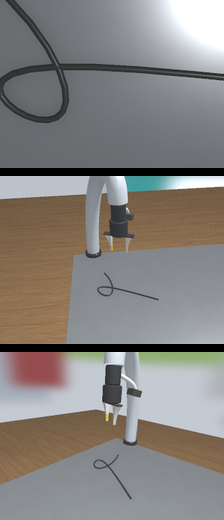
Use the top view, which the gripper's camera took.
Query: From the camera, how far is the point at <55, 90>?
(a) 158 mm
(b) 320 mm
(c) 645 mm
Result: (b) 320 mm
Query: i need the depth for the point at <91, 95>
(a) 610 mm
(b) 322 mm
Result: (b) 322 mm
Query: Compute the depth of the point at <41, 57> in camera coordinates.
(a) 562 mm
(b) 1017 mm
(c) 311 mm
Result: (c) 311 mm
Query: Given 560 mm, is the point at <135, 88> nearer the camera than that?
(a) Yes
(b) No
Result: (a) Yes
